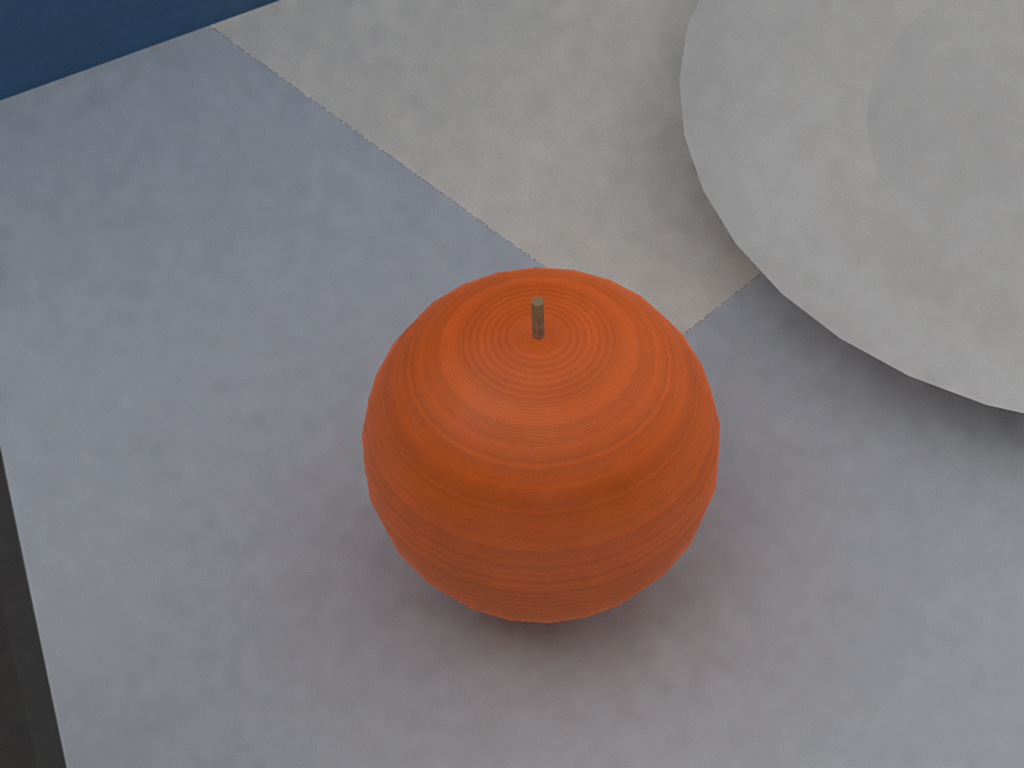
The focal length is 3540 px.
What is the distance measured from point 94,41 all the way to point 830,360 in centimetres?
19.9

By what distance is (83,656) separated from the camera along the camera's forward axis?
74.5 centimetres

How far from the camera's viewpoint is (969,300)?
793mm

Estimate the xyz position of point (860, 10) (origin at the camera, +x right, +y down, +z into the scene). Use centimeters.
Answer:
(8.4, -9.0, 85.6)

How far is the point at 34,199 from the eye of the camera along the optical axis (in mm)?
832

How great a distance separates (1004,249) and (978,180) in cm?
2.2

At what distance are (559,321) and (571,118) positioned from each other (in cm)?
14.3

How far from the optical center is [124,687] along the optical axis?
2.425 ft

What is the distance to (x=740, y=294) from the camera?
0.807 meters

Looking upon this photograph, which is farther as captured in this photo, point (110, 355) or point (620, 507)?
point (110, 355)

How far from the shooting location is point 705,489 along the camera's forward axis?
2.370ft

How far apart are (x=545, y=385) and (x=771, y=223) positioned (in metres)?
0.118

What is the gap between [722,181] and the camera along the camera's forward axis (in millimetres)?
808

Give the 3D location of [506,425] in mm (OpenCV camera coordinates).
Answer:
(-1, 8, 700)

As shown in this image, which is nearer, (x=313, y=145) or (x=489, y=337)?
(x=489, y=337)

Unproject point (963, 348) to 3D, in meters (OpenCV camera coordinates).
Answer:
(0.099, -0.008, 0.777)

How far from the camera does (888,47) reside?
85.3 cm

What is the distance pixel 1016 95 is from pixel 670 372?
168mm

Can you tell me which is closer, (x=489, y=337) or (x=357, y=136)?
(x=489, y=337)

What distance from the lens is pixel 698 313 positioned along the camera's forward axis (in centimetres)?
80.4

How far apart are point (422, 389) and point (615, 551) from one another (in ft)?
0.166
